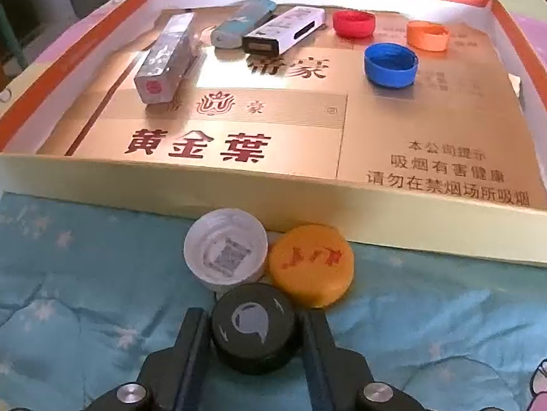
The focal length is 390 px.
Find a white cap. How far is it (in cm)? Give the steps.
Pixel: (226, 249)
Edge pixels: (184, 258), (267, 237)
Apparent span = √((267 − 184)² + (258 − 237)²) = 86 px
Physical span ≈ 3.1 cm
Distance = focal length × physical span ÷ apparent span = 390 × 3.1 ÷ 86 = 14.1 cm
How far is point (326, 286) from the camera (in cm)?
12.6
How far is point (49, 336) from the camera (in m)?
0.135
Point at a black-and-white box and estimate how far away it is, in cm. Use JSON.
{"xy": [284, 29], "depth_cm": 22.3}
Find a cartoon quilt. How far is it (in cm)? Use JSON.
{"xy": [77, 292], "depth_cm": 14.6}
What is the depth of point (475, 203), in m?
0.111
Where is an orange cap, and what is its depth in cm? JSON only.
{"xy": [311, 264], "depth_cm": 13.0}
